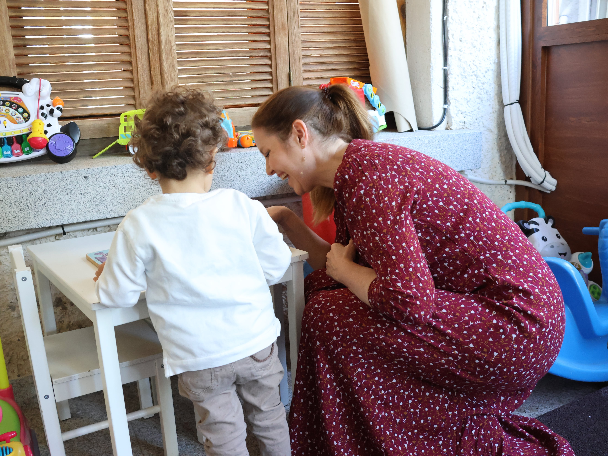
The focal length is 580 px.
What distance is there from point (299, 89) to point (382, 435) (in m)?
0.80

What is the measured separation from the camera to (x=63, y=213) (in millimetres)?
1589

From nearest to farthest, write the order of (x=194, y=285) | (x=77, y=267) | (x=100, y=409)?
(x=194, y=285), (x=77, y=267), (x=100, y=409)

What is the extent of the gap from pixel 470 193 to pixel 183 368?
69cm

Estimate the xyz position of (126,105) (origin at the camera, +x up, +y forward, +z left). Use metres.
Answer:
(0.41, 1.93, 0.59)

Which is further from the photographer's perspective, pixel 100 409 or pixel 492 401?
pixel 100 409

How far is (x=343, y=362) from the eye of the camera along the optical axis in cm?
127

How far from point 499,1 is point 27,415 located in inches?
86.6

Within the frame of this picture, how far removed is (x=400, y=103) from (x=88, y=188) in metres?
1.19

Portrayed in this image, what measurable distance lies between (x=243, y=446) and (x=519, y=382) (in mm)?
610

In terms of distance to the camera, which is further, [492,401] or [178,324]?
[492,401]

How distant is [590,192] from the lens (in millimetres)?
2165

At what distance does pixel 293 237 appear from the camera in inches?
63.9

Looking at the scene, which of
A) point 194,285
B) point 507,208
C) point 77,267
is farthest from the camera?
point 507,208

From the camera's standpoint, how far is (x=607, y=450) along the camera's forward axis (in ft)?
4.60

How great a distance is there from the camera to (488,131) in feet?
7.71

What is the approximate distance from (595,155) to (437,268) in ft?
4.01

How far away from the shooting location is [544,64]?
2239mm

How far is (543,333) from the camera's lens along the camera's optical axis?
3.95 feet

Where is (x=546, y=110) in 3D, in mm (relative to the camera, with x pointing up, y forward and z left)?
(472, 2281, -972)

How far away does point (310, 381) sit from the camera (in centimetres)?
137

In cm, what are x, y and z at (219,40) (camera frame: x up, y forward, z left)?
(66, 203, 30)

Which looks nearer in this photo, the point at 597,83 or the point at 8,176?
the point at 8,176
